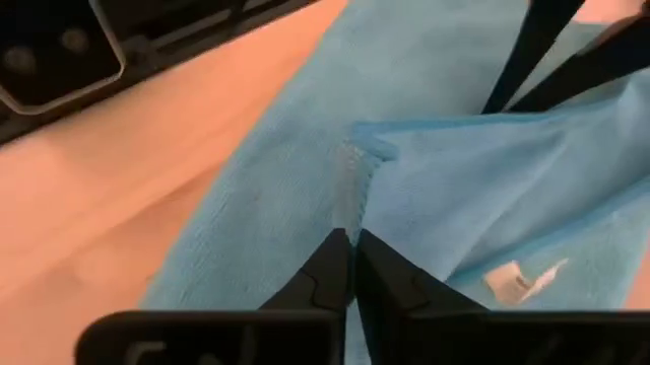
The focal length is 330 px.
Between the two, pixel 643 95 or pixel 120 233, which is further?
pixel 643 95

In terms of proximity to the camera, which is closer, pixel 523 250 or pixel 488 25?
pixel 523 250

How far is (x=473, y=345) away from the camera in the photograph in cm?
3.8

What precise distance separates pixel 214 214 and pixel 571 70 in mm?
168

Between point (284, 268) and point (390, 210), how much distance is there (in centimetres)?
5.1

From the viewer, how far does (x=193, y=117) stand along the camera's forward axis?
15.1 cm

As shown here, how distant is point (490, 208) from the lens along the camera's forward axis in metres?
0.149

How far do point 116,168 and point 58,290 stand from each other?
49 mm

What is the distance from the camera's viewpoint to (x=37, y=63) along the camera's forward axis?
0.378 ft

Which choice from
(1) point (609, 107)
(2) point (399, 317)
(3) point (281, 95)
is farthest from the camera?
(1) point (609, 107)

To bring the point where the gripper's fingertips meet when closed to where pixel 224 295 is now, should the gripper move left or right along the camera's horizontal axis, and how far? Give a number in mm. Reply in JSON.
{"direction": "left", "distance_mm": 46}

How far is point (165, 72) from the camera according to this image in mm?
159

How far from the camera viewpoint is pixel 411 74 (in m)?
0.181

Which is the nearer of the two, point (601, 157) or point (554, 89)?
point (554, 89)

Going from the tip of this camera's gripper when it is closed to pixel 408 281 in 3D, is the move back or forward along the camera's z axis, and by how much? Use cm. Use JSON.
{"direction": "back", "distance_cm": 4.1}

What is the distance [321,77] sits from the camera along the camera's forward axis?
16.9 cm

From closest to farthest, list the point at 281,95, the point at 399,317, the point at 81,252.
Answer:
the point at 399,317 < the point at 81,252 < the point at 281,95

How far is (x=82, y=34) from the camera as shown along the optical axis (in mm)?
119

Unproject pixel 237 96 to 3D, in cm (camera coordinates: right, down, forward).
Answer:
(-4.2, -4.3, 15.9)

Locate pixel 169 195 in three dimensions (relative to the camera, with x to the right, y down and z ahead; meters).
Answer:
(-0.063, 0.004, 0.133)

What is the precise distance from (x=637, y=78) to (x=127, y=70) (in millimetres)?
291

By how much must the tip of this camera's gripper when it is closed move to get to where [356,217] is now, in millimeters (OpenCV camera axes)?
(4, -5, 28)

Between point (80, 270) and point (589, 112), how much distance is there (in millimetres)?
256

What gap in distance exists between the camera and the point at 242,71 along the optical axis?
16.6 centimetres

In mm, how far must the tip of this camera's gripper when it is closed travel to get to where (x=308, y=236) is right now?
28

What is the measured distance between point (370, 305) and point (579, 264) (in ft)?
0.411

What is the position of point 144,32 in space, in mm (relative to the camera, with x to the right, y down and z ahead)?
(-84, -72, 154)
